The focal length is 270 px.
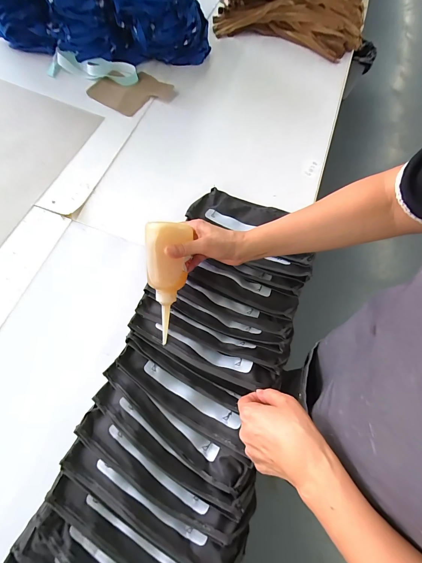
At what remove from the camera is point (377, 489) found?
0.218 metres

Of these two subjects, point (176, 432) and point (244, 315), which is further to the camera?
point (244, 315)

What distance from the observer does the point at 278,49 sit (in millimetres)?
834

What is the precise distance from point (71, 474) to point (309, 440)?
29.6 cm

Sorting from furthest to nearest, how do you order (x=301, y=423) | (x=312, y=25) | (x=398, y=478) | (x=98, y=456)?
(x=312, y=25) > (x=98, y=456) > (x=301, y=423) > (x=398, y=478)

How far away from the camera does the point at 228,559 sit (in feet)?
1.025

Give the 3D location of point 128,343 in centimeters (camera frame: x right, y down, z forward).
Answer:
(-12.6, 9.4, 41.4)

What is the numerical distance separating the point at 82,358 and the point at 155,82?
692mm

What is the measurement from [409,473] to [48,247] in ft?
1.891

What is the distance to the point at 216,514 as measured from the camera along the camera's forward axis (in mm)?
332

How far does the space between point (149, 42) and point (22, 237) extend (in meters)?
0.570

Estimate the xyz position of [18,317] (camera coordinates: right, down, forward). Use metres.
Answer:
(-0.331, 0.062, 0.469)

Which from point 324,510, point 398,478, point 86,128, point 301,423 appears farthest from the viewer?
point 86,128

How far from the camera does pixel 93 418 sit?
0.376 metres

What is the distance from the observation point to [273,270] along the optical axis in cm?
47.1

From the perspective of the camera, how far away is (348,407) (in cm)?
26.5

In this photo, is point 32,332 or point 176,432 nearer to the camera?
point 176,432

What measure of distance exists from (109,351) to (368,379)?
1.423ft

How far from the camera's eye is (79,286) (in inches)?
20.52

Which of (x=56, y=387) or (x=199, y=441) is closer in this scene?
(x=199, y=441)

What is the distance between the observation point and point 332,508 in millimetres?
232

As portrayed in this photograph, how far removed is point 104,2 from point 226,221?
0.574 meters

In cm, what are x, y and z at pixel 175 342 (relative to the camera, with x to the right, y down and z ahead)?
(-5.4, 9.3, 41.4)
